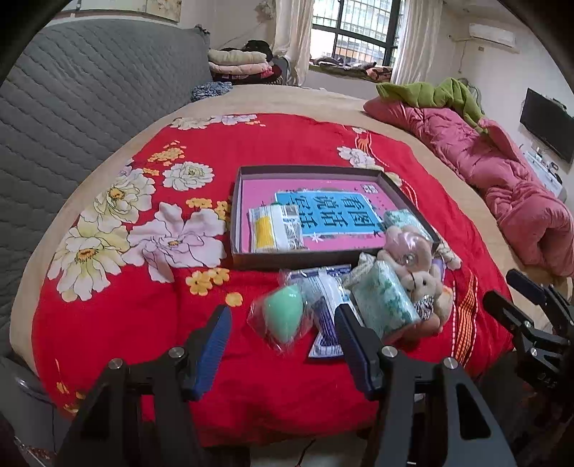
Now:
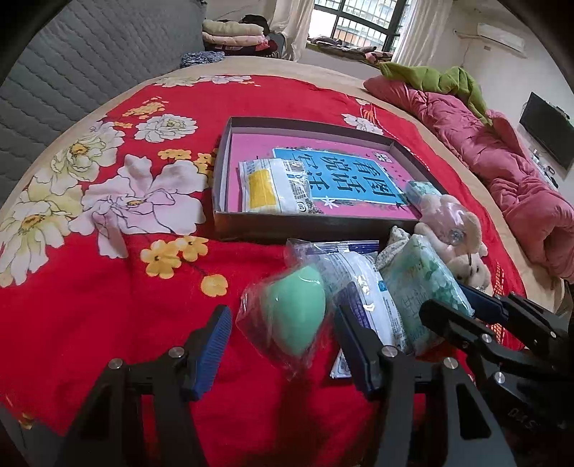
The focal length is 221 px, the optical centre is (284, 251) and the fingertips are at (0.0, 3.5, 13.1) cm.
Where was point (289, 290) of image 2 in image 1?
[277, 301]
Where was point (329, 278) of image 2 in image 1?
[308, 294]
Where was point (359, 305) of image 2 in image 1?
[326, 310]
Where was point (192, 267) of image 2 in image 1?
[219, 288]
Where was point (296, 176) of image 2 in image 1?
[290, 220]
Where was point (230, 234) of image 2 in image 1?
[243, 266]
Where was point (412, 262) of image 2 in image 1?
[372, 282]
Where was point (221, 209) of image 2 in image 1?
[237, 250]
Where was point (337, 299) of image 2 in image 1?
[314, 307]
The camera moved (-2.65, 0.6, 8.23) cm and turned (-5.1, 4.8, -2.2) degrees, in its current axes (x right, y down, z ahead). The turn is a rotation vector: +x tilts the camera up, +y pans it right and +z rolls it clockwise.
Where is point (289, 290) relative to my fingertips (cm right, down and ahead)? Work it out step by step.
Same point in image 1: (277, 301)
Lens distortion: small
Corrected for the turn = (277, 301) rotated by (5.1, -4.8, 2.2) degrees = (257, 280)
Parallax in x = 257 - 289 = -32 px
Pixels from centre = 257 - 284 = -27 px
Depth = (focal length * move right - pixels from centre * move ahead) / parallax = (221 * (-2.65) - (-27) * 8.23) / (-32) = (-585.65 - (-222.21)) / (-32) = -363.44 / (-32) = 11.4 cm
Right of the camera = (x - centre x) * depth / focal length = (289 - 284) * 11.4 / 221 = 0.3 cm
Down from the camera = (y - centre y) * depth / focal length = (290 - 251) * 11.4 / 221 = 2.0 cm
From the fingertips = (right, down, depth) - fingertips = (0.3, 2.0, 11.4) - (0.0, 3.5, 13.1) = (0.3, -1.5, -1.7) cm
Is that point where the fingertips would close? maybe
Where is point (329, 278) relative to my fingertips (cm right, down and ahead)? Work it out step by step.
Same point in image 1: (308, 294)
Lens distortion: small
Corrected for the turn = (308, 294) rotated by (5.1, -4.8, 2.2) degrees = (288, 274)
Parallax in x = 288 - 329 = -41 px
Pixels from centre = 288 - 284 = 4 px
Depth = (focal length * move right - pixels from centre * move ahead) / parallax = (221 * (-2.65) - 4 * 8.23) / (-41) = (-585.65 - 32.92) / (-41) = -618.57 / (-41) = 15.1 cm
Right of the camera = (x - centre x) * depth / focal length = (329 - 284) * 15.1 / 221 = 3.1 cm
Down from the camera = (y - centre y) * depth / focal length = (278 - 251) * 15.1 / 221 = 1.8 cm
From the fingertips = (right, down, depth) - fingertips = (3.1, 1.8, 15.1) - (0.0, 3.5, 13.1) = (3.1, -1.7, 2.0) cm
Is that point where the fingertips would close? no
